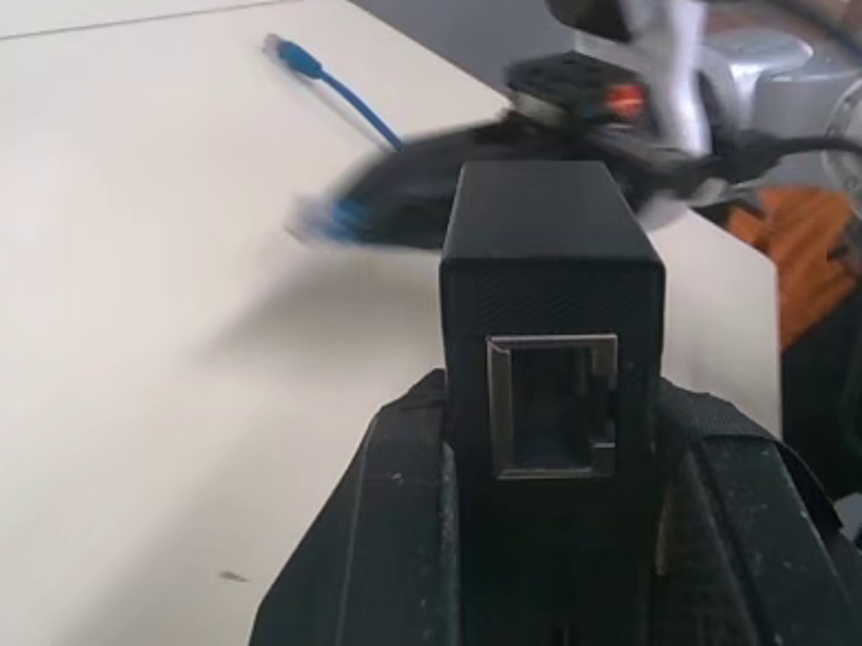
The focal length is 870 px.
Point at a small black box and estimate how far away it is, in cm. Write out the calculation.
Position in the image: (554, 464)
Edges: (455, 463), (653, 463)
Apparent span = 653 - 455 = 198 px
Real span ≈ 1.8 cm
Depth = focal length * real span / apparent span = 870 * 1.8 / 198 = 7.9 cm
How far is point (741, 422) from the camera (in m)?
0.08
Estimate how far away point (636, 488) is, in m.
0.08
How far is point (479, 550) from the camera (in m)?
0.08
